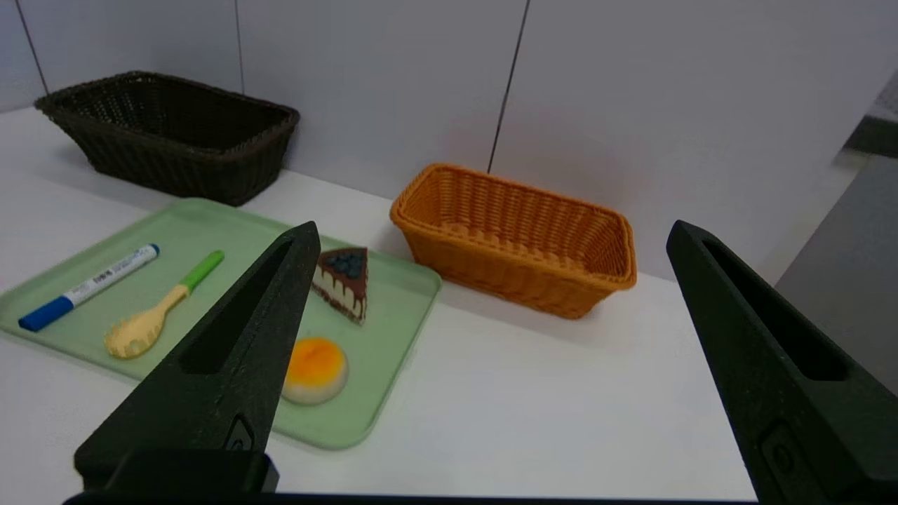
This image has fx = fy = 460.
length of the orange basket - 28 cm
